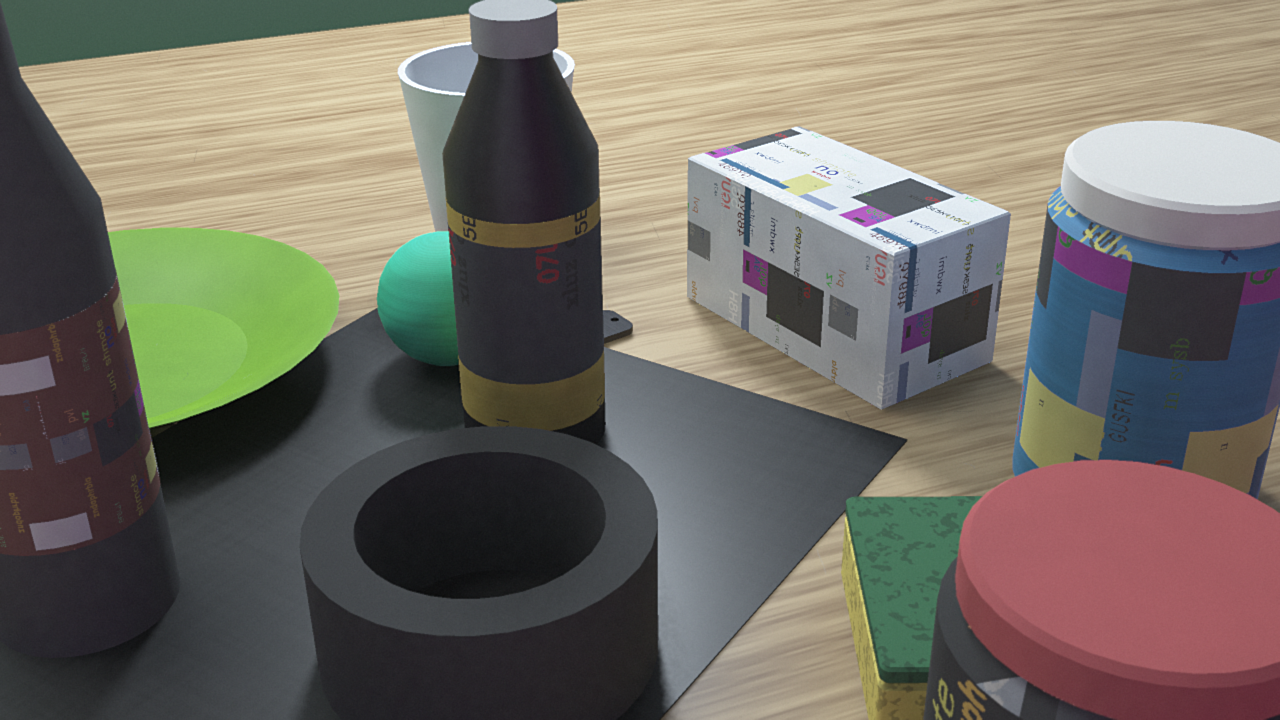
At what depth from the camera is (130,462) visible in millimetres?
443

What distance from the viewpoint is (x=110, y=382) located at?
42.8 centimetres

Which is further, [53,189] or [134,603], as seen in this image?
[134,603]

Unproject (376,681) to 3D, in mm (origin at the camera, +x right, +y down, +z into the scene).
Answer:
(-74, 91, 406)

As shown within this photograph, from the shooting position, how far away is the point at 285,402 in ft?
1.94

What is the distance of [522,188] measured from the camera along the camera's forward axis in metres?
0.49

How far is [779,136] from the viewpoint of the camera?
0.66 meters

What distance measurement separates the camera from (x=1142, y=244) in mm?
449

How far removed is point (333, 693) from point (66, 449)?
10.6 centimetres

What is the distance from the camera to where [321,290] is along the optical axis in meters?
0.63

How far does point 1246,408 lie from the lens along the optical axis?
469 millimetres

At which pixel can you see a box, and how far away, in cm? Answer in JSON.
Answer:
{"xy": [846, 262], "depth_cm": 57.2}

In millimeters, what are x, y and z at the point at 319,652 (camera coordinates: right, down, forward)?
(-95, 87, 429)

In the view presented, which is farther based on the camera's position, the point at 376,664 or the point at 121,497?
the point at 121,497

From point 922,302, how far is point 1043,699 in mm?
282

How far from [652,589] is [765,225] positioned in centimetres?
22.2

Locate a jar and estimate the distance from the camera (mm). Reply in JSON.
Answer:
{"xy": [1158, 305], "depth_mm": 450}

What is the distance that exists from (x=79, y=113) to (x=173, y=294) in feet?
1.00

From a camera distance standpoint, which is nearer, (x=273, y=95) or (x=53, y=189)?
(x=53, y=189)
